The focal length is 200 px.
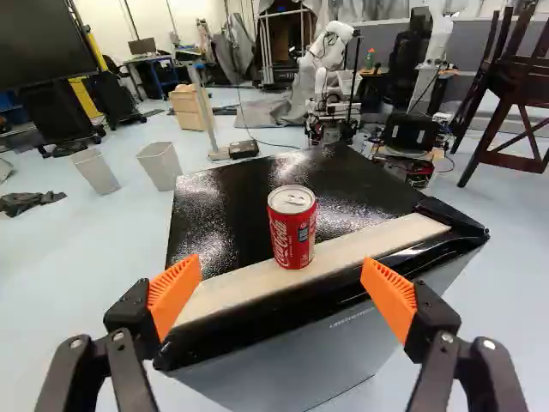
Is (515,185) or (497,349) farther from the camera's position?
(515,185)

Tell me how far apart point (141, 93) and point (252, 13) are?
4508mm

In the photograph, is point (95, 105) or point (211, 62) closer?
point (95, 105)

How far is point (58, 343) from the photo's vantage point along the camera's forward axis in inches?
37.42

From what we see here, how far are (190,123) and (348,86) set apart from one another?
2504mm

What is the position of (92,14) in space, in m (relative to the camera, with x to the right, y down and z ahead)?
(-4.215, -4.447, 4.259)

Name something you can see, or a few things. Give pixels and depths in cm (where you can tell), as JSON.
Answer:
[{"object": "wooden drawer cabinet", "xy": [190, 111], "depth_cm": 316.7}, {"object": "black compact fridge", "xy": [215, 215], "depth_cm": 38.9}, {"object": "pale strip", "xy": [224, 296], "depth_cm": 26.6}, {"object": "large dark screen", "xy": [30, 44]}, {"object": "red soda can", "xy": [292, 233], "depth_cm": 23.6}]

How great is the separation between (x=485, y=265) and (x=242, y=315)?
1520 mm

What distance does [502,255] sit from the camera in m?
1.192

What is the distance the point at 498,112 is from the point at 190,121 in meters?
3.648

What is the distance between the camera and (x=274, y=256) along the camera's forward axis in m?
0.292

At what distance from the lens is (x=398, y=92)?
2160 millimetres

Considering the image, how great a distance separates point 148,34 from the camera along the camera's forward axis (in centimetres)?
535.1

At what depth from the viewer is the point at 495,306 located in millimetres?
981

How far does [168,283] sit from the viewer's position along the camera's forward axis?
0.468ft

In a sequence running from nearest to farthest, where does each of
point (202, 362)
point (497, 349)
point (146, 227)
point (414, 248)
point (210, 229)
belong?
point (497, 349)
point (202, 362)
point (414, 248)
point (210, 229)
point (146, 227)

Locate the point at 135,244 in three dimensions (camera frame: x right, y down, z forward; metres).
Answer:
(-1.050, 0.208, 1.454)

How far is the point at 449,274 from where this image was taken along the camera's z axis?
0.333 m
